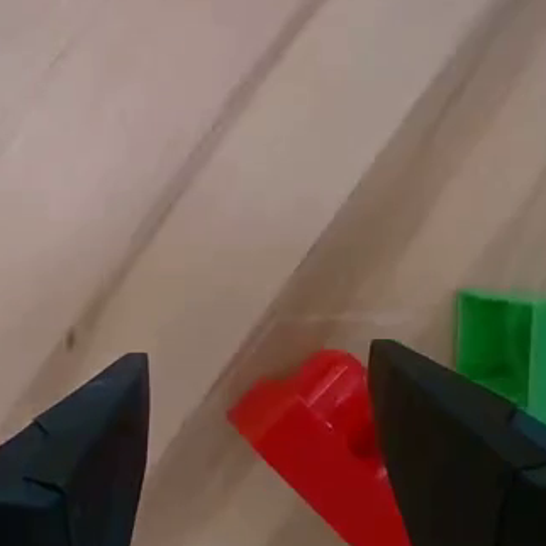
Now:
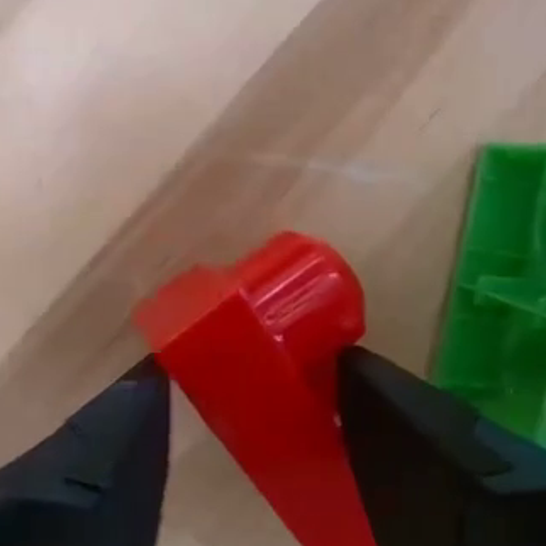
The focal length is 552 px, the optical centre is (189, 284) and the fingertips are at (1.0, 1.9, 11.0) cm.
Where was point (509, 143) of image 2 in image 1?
[476, 290]
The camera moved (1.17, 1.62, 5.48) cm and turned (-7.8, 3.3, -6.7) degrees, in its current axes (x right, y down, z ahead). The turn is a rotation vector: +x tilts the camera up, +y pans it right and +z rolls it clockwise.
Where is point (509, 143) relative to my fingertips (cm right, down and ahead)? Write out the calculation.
Match in image 1: (476, 290)
Lens distortion: small
Without the rotation = (476, 290) rotated by (7.8, -3.3, 6.7) degrees = (440, 247)
Shift in y = 247 - 143 = 104 px
Pixels from centre = 247 - 284 = -37 px
Depth = (focal length * move down - pixels from centre * move ahead) / shift = (552 * 1.62 - (-37) * 5.48) / 104 = (894.24 - (-202.76)) / 104 = 1097 / 104 = 10.5 cm
Right of the camera = (x - centre x) * depth / focal length = (509 - 189) * 10.5 / 552 = 6.1 cm
Down from the camera = (y - centre y) * depth / focal length = (143 - 284) * 10.5 / 552 = -2.7 cm
From the fingertips = (right, down, depth) - fingertips = (6.1, -2.7, 10.5) - (1.0, 1.9, 11.0) = (5.1, -4.6, -0.5) cm
Between the fingers? no
